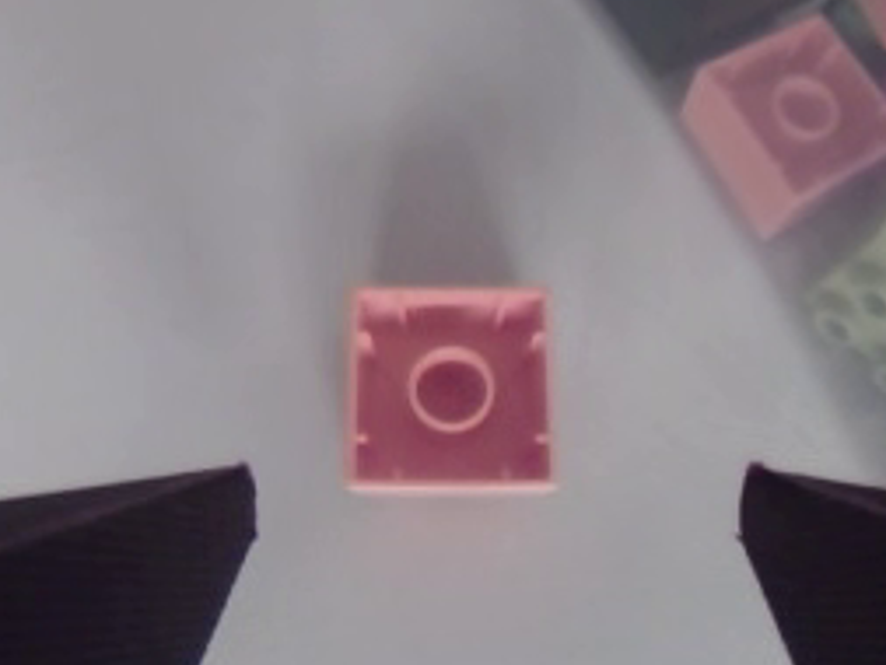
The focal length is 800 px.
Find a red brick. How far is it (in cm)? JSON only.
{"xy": [450, 390], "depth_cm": 12.3}
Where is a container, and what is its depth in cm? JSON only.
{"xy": [225, 78], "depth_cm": 16.0}
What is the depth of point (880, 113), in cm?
13.8
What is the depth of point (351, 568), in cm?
13.1
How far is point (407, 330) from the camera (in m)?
0.127
